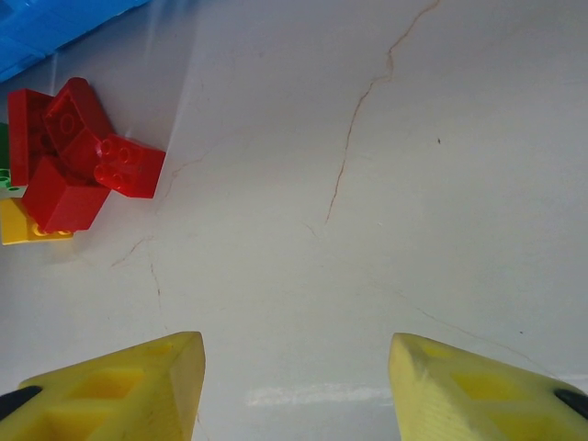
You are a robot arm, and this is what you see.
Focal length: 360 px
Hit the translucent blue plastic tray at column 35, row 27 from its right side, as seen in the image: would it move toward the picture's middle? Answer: no
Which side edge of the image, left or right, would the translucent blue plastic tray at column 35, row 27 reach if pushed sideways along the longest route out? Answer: right
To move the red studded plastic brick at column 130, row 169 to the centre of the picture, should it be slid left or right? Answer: right
